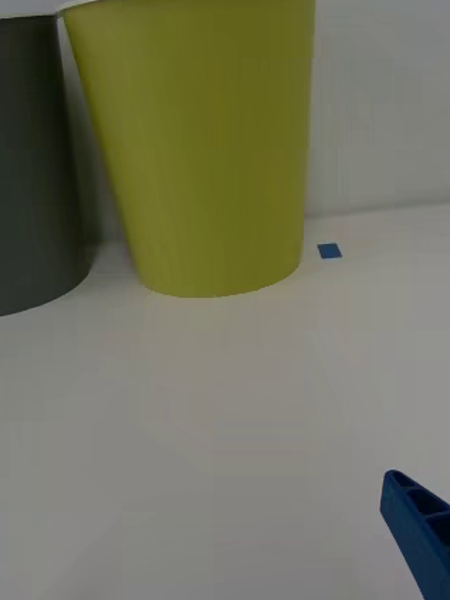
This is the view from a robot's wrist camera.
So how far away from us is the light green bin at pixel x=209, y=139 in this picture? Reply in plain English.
The distance from the camera to the light green bin at pixel x=209, y=139 is 407 millimeters.

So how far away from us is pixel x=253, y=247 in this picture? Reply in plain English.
The distance from the camera to pixel x=253, y=247 is 458 millimeters.

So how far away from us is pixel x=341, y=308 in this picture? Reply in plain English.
The distance from the camera to pixel x=341, y=308 is 435 millimeters.

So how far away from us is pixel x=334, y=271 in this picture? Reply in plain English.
The distance from the camera to pixel x=334, y=271 is 497 millimeters.

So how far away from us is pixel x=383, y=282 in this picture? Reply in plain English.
The distance from the camera to pixel x=383, y=282 is 467 millimeters.

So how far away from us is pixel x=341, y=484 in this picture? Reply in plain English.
The distance from the camera to pixel x=341, y=484 is 269 millimeters.

